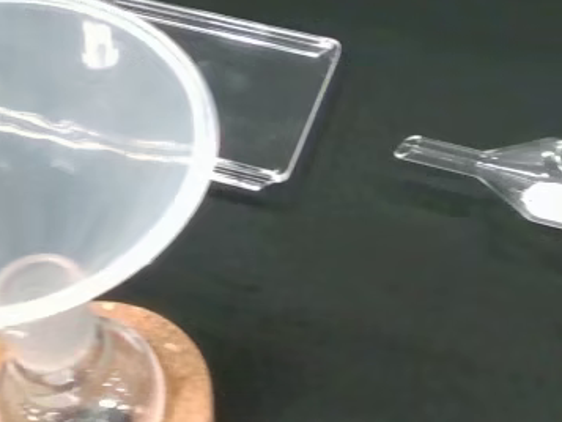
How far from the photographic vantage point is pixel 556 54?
0.469m

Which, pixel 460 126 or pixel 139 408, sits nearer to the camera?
pixel 139 408

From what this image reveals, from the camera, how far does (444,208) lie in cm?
40.3

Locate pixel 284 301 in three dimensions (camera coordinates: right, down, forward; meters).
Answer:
(0.001, 0.035, 0.372)

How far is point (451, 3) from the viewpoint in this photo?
494mm

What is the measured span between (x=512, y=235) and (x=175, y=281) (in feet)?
0.455

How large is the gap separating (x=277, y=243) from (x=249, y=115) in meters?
0.075

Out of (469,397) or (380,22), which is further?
(380,22)

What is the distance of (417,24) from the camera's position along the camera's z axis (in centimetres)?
48.3

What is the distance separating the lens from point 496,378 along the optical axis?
1.148ft

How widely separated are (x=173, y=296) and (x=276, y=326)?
0.136 ft

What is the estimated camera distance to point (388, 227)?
1.301 ft

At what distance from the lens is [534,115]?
0.440 meters

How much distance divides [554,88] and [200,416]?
24.9cm

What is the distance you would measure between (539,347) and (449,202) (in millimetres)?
77

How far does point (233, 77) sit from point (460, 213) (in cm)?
12.8

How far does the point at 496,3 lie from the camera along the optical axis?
494mm

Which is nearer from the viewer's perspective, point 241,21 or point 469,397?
point 469,397

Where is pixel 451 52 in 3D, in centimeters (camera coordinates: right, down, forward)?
(8.4, -7.8, 46.9)

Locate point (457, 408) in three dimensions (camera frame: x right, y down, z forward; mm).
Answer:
(63, 71, 342)

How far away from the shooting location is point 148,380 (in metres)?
0.296
